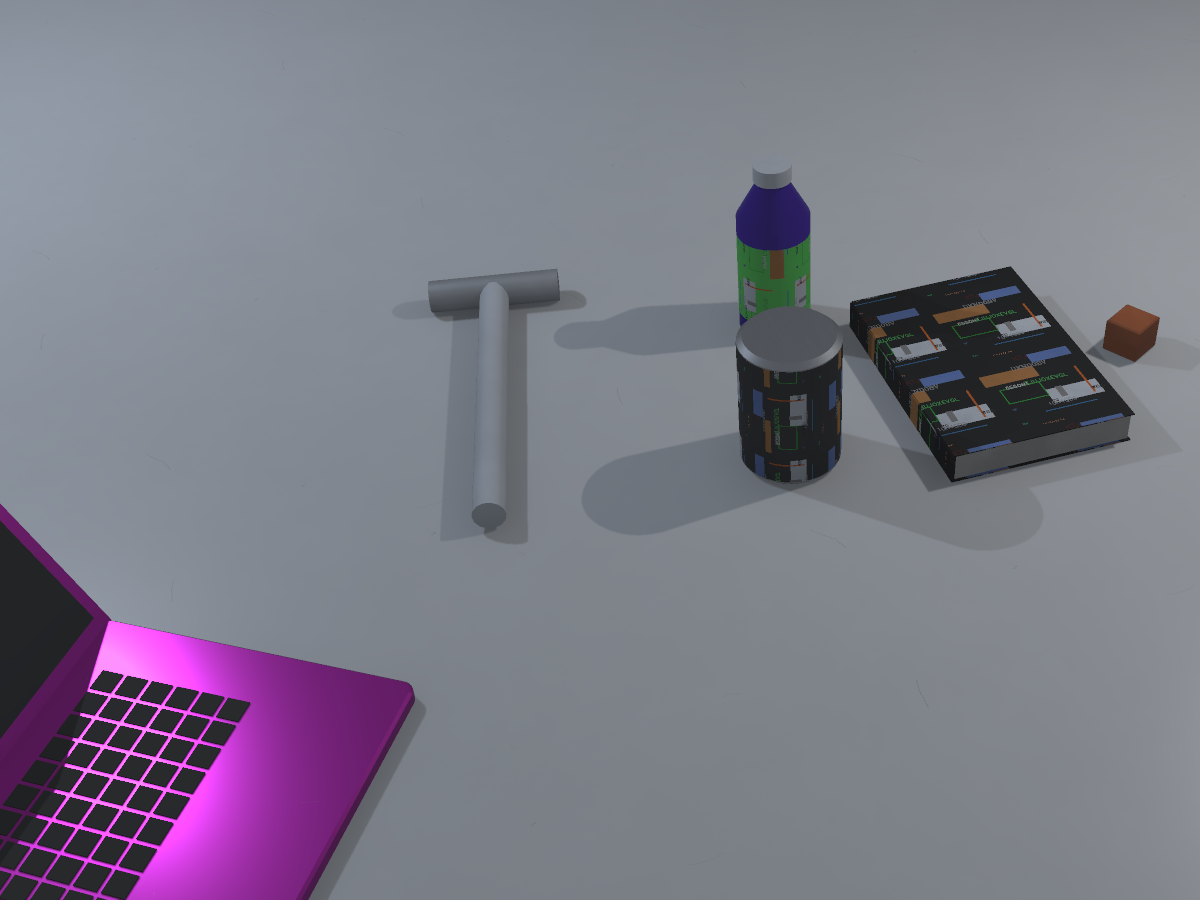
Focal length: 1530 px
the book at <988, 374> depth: 1.139m
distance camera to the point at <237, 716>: 0.966m
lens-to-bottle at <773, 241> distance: 1.173m
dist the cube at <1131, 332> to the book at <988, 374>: 0.121m
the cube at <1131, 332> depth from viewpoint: 1.160m
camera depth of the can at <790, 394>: 1.045m
